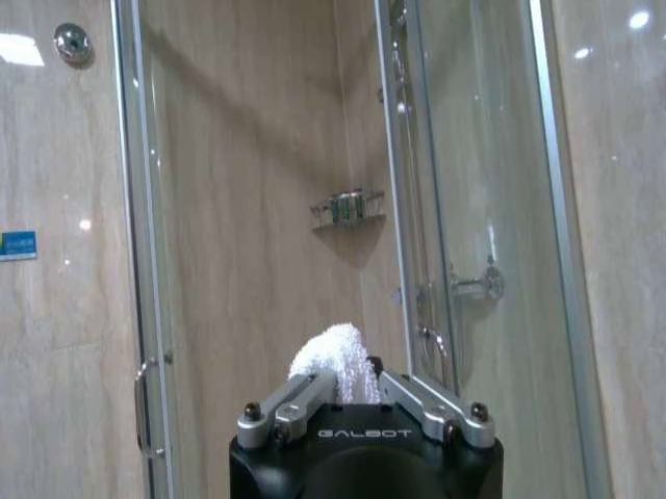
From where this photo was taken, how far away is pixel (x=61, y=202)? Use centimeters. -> 102.9 cm.
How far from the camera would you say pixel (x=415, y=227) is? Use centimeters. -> 58.8 cm.
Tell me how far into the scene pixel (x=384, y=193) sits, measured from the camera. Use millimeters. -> 1330 mm.
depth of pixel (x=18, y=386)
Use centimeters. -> 94.8 cm.
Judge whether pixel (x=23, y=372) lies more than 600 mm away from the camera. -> Yes.
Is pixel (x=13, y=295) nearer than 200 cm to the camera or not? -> Yes.
